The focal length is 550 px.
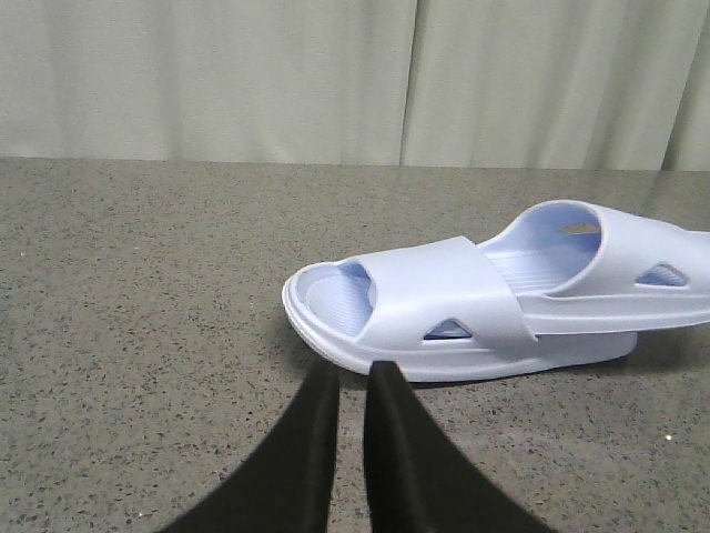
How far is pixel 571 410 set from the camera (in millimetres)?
311

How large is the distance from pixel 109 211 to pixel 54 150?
14.0cm

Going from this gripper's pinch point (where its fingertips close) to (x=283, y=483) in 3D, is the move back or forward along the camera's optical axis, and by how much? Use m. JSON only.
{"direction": "back", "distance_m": 0.046}

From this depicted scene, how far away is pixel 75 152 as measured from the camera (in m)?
0.548

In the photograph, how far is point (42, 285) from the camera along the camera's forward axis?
0.354 metres

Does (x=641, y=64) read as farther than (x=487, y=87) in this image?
Yes

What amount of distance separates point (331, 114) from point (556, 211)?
0.314m

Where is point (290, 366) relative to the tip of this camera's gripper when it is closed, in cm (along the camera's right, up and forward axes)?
(-3.7, -3.7, 19.6)

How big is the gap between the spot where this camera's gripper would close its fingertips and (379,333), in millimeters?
173

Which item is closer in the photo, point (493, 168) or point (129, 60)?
point (129, 60)

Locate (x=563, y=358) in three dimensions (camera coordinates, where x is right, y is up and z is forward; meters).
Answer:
(0.125, -0.068, 0.331)

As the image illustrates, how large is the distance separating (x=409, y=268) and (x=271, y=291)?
0.359ft

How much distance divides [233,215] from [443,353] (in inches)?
9.77

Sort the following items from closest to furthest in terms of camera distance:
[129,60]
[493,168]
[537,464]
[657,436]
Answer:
[537,464] < [657,436] < [129,60] < [493,168]

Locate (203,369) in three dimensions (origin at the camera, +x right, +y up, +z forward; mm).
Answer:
(-84, -69, 303)

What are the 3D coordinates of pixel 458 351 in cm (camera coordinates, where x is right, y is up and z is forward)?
(5.7, -5.9, 30.4)

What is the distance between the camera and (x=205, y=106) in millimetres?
568

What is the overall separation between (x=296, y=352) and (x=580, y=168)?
54.9 centimetres

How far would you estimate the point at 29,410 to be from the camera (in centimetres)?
26.5

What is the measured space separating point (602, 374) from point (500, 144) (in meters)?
0.403

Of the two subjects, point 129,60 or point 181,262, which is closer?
point 181,262

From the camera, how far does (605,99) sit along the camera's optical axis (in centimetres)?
69.4

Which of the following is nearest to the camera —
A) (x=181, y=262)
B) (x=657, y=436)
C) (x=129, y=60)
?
(x=657, y=436)

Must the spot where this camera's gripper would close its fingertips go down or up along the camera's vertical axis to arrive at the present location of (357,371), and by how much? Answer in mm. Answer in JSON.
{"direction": "down", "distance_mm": 34}

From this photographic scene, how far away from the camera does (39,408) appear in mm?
267

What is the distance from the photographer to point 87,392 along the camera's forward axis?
0.279 meters

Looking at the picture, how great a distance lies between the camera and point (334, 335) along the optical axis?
28.3cm
